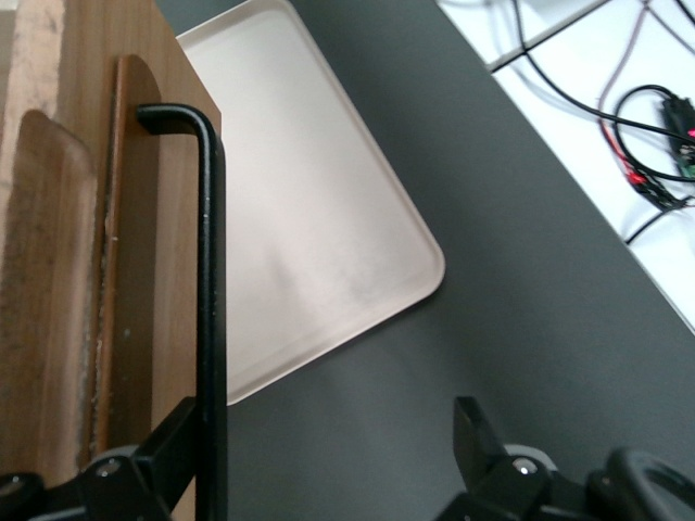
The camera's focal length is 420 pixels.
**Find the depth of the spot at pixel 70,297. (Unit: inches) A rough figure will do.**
5 in

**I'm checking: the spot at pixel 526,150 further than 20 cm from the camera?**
yes

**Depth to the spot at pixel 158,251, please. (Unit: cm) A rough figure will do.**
18 cm

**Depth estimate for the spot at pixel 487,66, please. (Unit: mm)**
438 mm

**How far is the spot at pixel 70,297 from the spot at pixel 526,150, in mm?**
410 mm

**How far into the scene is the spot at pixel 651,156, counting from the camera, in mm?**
413 mm

